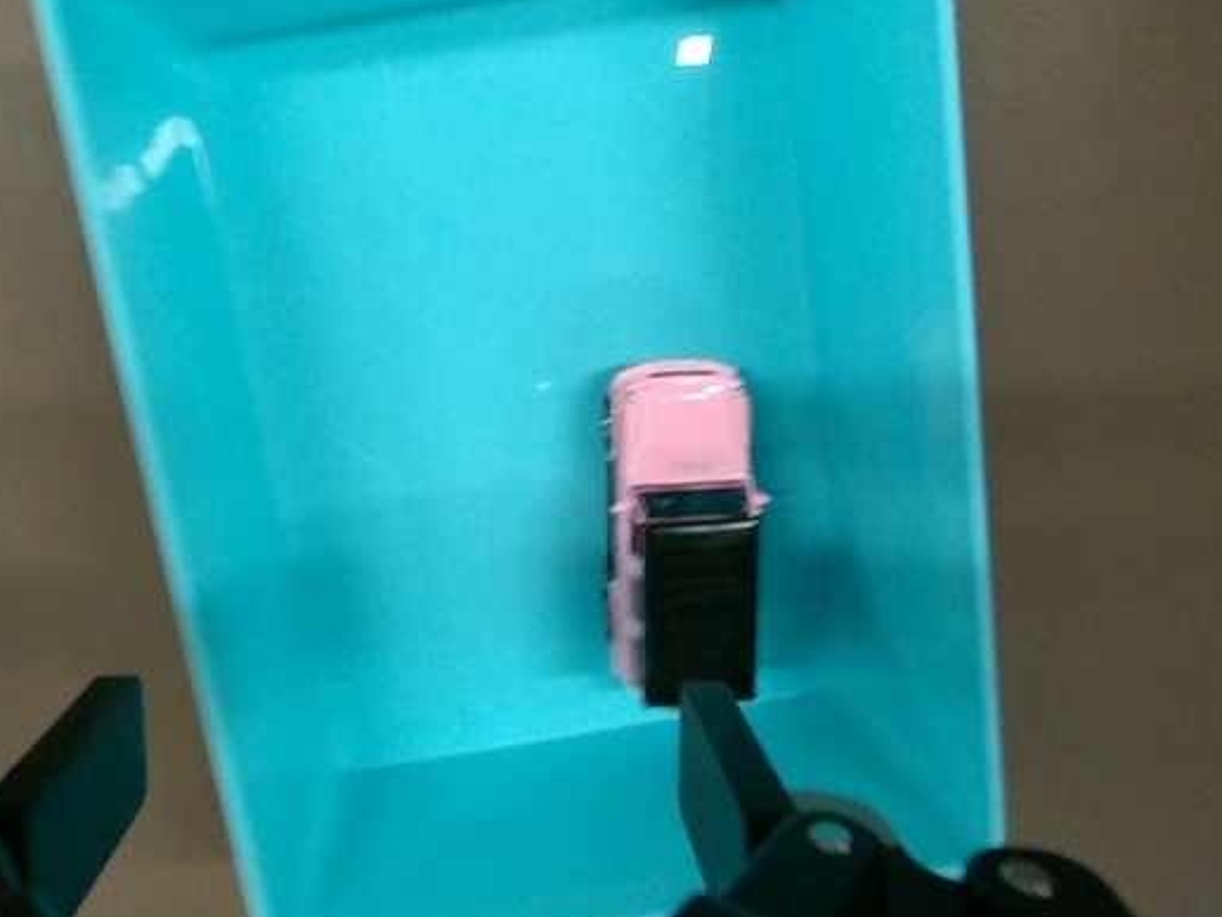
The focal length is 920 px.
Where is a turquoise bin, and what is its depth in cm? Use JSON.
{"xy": [429, 272], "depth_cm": 31.1}
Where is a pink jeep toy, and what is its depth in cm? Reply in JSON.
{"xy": [677, 509], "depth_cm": 25.7}
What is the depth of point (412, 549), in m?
0.330
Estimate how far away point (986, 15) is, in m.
0.307
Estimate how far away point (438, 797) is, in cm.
32.3
